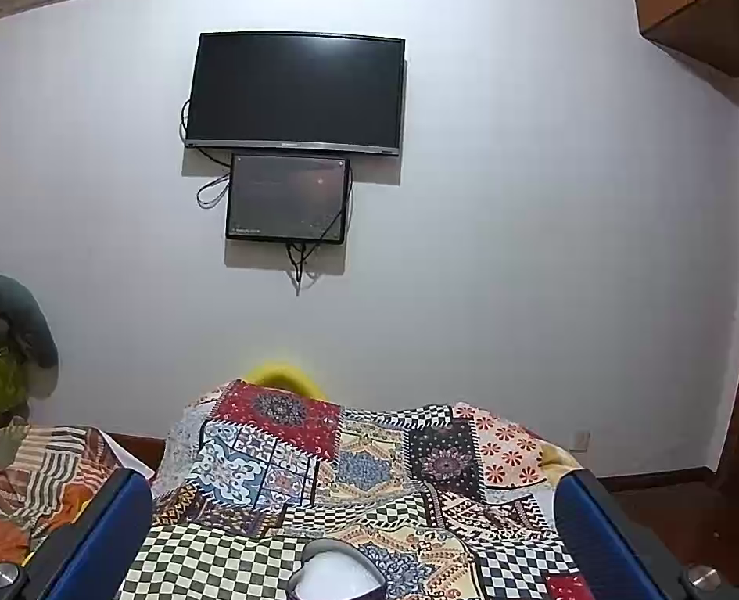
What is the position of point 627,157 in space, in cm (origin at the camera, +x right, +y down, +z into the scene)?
(105.9, -60.1, 171.9)

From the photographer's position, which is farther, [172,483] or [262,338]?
[262,338]

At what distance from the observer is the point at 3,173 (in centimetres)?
149.9

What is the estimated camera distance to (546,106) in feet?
5.485

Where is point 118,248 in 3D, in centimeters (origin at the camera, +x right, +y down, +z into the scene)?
(-91.2, -20.3, 158.5)

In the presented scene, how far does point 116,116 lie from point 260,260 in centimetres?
80.6

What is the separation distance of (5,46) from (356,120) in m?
1.639

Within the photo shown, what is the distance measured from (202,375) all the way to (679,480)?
225.6 centimetres

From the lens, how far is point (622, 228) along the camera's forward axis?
5.720 feet

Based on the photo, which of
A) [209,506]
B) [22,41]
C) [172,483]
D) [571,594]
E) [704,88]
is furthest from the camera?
[704,88]

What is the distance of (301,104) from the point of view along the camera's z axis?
1.531 metres

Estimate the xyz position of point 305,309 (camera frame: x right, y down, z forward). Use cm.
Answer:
(-22.3, 3.2, 167.1)

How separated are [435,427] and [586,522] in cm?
93.7

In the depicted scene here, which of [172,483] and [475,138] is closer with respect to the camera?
[172,483]

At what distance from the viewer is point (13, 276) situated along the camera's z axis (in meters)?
1.540

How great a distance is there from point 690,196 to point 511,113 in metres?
0.927

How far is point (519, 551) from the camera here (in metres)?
0.509

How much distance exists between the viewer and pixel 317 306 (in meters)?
1.673

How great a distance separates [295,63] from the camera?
4.976 ft

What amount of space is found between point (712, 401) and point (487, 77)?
1.812 meters

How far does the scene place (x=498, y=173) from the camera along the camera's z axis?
168.0cm

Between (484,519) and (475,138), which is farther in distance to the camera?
(475,138)

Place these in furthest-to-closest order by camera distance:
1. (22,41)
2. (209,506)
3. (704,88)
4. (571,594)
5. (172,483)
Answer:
(704,88), (22,41), (172,483), (209,506), (571,594)
